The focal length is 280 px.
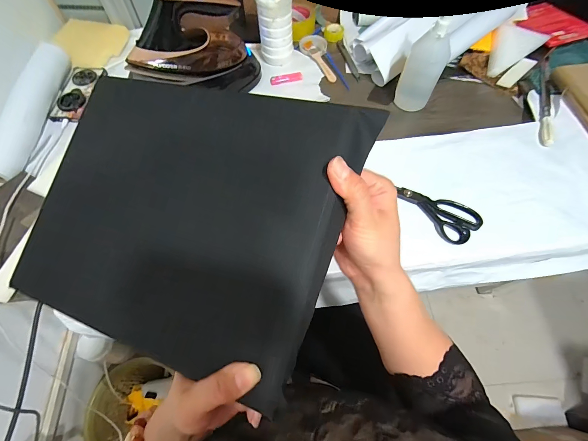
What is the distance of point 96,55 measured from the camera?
69.9 cm

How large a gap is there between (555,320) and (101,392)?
1597mm

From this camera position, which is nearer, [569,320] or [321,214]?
[321,214]

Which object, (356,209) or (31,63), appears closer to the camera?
(356,209)

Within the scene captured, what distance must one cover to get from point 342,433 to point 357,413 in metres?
0.024

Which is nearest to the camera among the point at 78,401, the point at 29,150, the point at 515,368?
the point at 29,150

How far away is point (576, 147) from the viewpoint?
0.586 metres

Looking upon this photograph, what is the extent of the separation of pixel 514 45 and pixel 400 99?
1.126 ft

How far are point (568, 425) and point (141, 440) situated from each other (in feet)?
4.339

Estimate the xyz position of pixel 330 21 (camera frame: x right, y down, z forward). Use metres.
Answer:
(0.101, -0.553, 0.784)

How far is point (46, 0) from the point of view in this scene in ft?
2.252

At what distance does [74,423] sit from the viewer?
0.715 metres

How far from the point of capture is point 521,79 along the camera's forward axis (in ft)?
2.181

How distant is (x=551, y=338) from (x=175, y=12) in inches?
61.61

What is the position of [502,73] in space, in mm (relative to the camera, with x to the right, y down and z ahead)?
(493, -348, 665)

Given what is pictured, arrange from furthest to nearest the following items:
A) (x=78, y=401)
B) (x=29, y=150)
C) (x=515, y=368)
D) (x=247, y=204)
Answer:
(x=515, y=368)
(x=78, y=401)
(x=29, y=150)
(x=247, y=204)

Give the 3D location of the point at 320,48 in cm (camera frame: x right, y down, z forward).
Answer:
(6.7, -44.4, 72.9)

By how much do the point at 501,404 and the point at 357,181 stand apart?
1172 millimetres

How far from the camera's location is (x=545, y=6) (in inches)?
31.67

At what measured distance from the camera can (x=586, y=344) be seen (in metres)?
1.045

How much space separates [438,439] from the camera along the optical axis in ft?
0.754

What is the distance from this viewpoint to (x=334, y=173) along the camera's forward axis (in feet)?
0.701

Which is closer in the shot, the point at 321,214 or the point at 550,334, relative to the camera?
the point at 321,214
